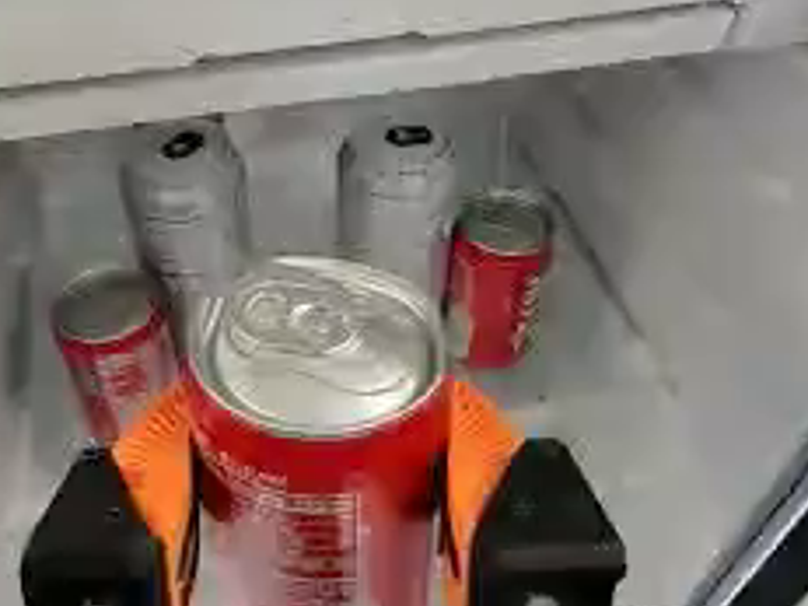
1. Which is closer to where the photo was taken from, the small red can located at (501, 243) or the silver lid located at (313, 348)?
The silver lid
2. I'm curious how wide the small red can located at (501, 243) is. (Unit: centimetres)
~5.2 centimetres
